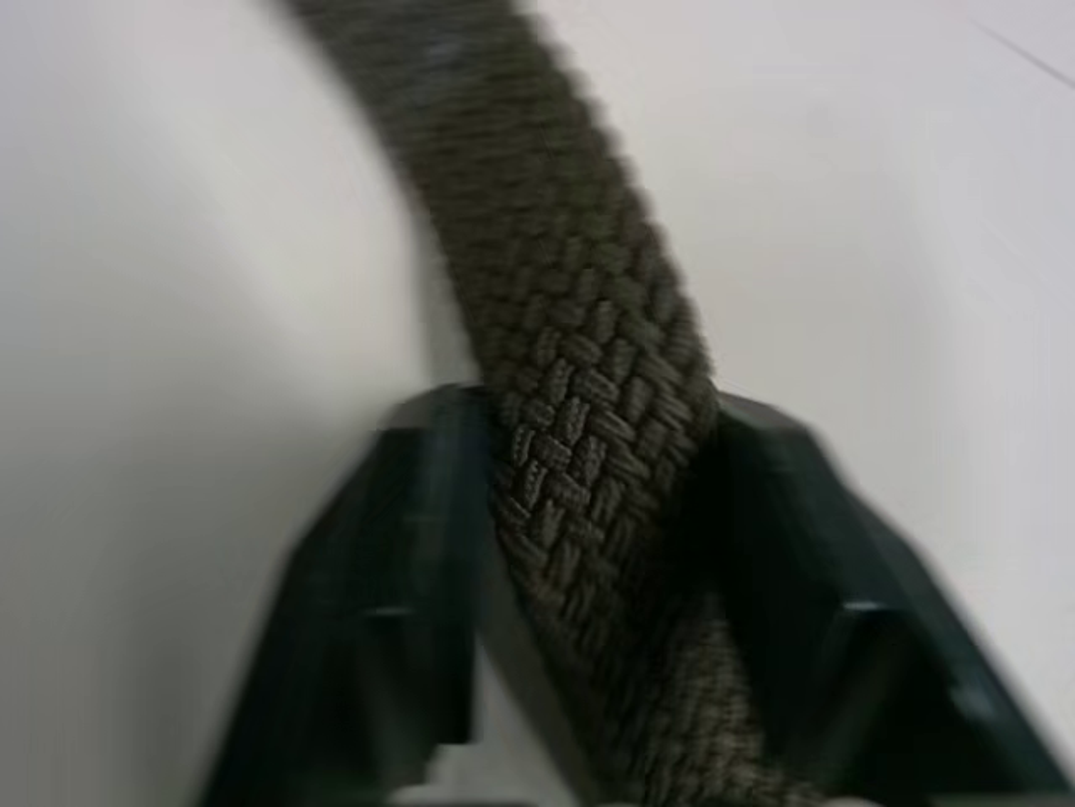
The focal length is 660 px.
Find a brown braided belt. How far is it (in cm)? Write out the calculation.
Pixel: (588, 345)
Edge pixels: (499, 421), (701, 343)
Apparent span = √((701 - 499)² + (421 - 343)²) = 217 px
Physical span ≈ 2.6 cm
Distance from the camera = focal length × physical span / apparent span = 660 × 2.6 / 217 = 7.9 cm
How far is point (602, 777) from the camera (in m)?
0.078
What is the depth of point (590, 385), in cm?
7.7
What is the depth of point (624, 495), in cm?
7.5
